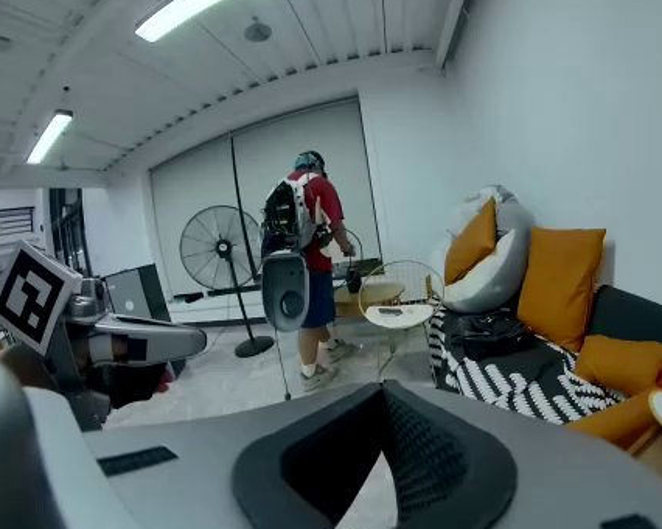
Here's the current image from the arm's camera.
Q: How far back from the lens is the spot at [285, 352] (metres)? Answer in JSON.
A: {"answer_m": 2.179}
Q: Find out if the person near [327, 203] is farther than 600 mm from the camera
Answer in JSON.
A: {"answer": true}
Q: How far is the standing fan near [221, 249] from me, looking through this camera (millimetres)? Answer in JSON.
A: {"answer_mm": 2152}
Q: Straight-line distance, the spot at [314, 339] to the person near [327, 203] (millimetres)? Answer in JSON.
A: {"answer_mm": 854}
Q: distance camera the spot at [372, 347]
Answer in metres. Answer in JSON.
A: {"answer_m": 1.888}
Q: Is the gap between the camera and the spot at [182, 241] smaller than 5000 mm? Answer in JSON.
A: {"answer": true}
